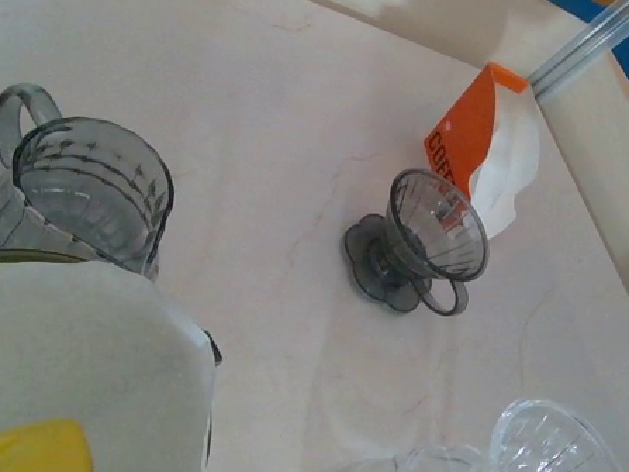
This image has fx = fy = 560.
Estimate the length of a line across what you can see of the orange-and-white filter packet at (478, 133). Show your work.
Real span ≈ 11.7 cm
Opposite edges: (449, 109), (532, 178)
Apparent span = √((532 − 449)² + (178 − 109)²) = 108 px
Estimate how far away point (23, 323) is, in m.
0.16
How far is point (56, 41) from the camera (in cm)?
41.4
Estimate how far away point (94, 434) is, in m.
0.19
